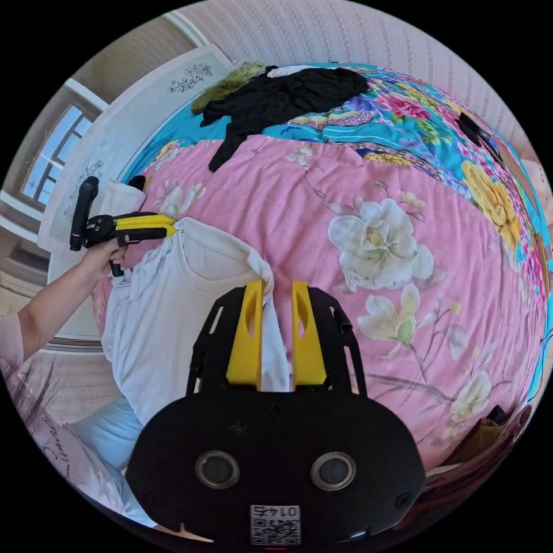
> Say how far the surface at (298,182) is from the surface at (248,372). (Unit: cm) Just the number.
29.2
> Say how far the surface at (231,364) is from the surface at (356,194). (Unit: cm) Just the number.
27.7
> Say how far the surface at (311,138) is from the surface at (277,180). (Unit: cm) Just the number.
15.9
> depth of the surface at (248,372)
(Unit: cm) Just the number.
6.1
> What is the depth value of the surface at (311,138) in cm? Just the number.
27.9
